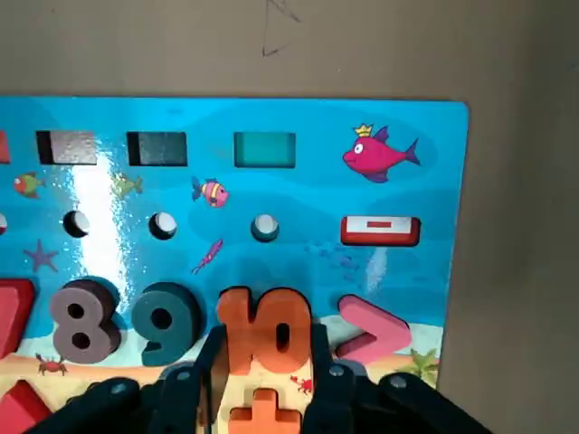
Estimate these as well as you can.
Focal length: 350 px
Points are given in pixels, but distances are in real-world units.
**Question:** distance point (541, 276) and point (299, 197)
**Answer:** 11.4 centimetres.

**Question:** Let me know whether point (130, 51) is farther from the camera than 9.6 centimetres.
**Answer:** Yes.

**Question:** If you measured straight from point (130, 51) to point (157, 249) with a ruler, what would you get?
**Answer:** 8.2 centimetres.

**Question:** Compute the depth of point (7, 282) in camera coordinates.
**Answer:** 15.8 centimetres.

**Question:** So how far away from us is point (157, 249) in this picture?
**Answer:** 15.5 centimetres.

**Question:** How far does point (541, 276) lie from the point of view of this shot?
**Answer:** 15.5 centimetres.

